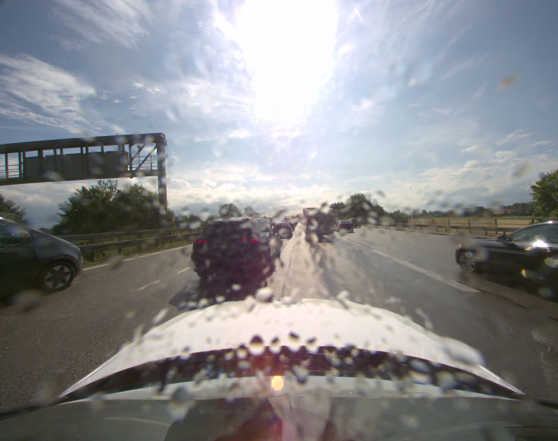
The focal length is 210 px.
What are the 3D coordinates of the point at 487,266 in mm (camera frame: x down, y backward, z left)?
(1065, -4771, -4677)

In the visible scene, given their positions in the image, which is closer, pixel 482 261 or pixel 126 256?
pixel 482 261

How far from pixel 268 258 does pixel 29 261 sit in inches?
201

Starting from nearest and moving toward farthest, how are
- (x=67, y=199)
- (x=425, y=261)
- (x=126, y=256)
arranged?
1. (x=425, y=261)
2. (x=126, y=256)
3. (x=67, y=199)

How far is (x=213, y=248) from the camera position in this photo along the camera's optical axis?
485 cm

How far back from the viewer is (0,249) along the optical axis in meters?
3.93

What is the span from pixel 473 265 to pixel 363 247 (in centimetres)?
555

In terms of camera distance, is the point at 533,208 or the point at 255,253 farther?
the point at 533,208

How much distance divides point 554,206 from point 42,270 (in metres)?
29.2

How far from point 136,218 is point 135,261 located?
45876 mm

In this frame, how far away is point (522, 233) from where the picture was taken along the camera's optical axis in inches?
166

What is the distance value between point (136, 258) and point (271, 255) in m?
6.65

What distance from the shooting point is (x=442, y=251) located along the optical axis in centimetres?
879

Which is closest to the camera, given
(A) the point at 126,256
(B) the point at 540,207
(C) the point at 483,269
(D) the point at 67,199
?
(C) the point at 483,269

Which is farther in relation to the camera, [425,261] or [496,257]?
[425,261]

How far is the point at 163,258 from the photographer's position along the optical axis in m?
9.15

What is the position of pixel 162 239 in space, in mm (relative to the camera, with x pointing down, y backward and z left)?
(1249, -12789, 7390)

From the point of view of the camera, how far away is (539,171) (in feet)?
57.6

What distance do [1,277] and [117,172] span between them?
1343 centimetres

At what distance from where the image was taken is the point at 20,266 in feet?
13.6

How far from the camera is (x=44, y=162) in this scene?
54.2ft

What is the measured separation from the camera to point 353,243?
12.8m

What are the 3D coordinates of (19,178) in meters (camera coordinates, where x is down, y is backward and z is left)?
(-2.98, -15.60, 19.70)
